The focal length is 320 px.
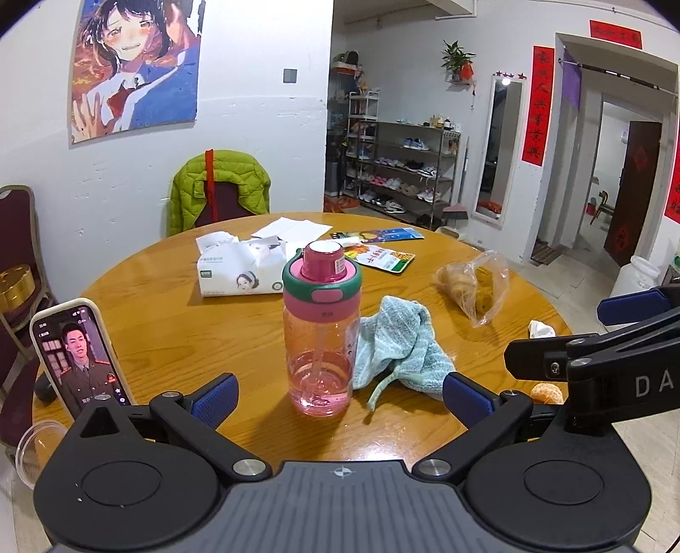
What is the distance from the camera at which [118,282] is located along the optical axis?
53.2cm

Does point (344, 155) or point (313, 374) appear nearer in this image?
point (313, 374)

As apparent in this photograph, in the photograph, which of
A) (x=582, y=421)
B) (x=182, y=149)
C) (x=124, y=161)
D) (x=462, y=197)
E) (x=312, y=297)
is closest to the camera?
(x=582, y=421)

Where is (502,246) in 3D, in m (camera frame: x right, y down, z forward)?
(1.496, -0.489, 2.693)

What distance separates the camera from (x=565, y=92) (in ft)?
6.269

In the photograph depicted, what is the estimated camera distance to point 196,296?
0.508 meters

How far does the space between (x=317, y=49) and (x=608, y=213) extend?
409.6 cm

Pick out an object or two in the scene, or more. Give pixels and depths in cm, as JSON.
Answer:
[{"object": "bottle", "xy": [322, 328], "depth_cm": 25.8}]

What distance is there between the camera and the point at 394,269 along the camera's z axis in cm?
63.0

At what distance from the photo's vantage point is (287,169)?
69.88 inches

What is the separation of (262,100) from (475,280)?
5.294 feet

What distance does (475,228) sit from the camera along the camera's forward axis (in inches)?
112.83

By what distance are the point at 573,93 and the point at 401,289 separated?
332.5 cm

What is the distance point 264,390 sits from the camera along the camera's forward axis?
351 mm

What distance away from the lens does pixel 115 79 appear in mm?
920

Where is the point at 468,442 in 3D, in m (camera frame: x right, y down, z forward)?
(0.031, 0.036, 0.069)

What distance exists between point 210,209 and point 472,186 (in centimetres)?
239.0
